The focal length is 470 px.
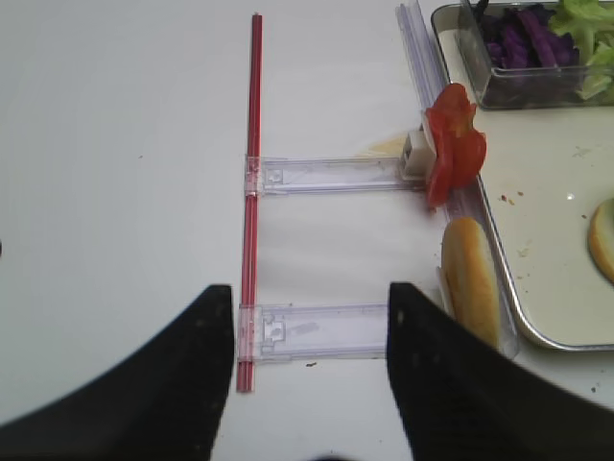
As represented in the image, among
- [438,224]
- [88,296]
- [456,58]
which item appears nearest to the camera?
[88,296]

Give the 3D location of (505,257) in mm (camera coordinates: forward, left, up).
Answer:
(347, -144, -36)

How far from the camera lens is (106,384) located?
0.073 metres

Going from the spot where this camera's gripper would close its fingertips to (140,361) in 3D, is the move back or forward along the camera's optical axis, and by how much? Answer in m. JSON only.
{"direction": "back", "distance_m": 0.041}

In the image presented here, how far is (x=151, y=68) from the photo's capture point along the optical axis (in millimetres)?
482

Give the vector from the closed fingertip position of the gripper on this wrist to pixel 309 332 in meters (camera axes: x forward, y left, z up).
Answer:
(0.209, 0.000, -0.059)

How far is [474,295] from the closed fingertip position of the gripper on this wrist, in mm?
154

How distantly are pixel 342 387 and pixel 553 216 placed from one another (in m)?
0.218

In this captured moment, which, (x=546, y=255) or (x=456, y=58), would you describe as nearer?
(x=546, y=255)

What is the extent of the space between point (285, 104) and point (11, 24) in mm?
331

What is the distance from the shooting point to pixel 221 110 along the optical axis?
449mm

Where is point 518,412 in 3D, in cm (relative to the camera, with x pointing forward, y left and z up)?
(6.3, -2.8, -2.7)

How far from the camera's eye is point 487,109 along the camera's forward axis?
44.6 cm

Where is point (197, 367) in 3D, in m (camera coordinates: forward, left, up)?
(0.086, 0.020, -0.029)

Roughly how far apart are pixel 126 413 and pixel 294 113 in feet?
1.315

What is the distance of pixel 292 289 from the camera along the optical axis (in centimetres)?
34.8

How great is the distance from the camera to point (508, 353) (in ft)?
1.043

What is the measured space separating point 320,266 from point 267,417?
0.365 ft

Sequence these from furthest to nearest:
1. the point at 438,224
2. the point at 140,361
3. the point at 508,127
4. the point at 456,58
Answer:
the point at 456,58, the point at 508,127, the point at 438,224, the point at 140,361

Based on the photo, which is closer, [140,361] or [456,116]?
[140,361]

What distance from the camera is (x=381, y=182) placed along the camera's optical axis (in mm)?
401

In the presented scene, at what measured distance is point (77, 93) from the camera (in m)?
0.463

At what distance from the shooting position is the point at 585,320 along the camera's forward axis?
334 mm

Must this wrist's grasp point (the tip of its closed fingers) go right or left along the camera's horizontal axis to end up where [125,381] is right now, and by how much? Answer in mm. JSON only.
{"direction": "left", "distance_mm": 29}

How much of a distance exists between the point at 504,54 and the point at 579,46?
3.03 inches

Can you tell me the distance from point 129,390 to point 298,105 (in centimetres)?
40.3

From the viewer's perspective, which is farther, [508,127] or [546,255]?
[508,127]
